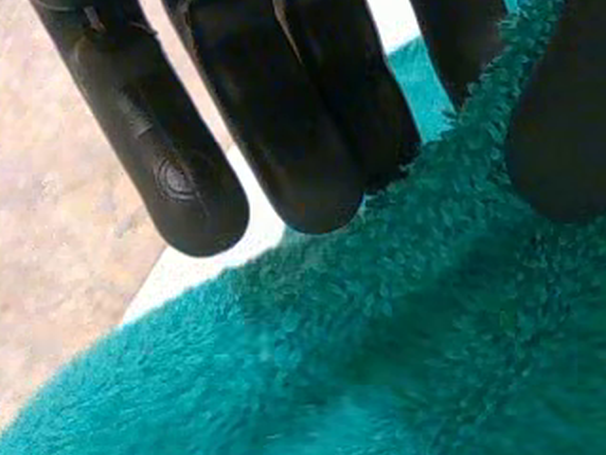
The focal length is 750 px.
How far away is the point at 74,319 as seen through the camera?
0.523 metres

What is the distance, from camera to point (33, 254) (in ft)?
1.674

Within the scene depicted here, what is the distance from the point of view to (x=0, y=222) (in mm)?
502

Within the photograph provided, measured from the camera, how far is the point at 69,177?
513 millimetres

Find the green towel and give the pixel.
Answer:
(453, 442)

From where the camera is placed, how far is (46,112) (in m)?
0.504

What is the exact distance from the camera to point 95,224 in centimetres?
52.2

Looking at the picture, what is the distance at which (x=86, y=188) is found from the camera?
0.517m
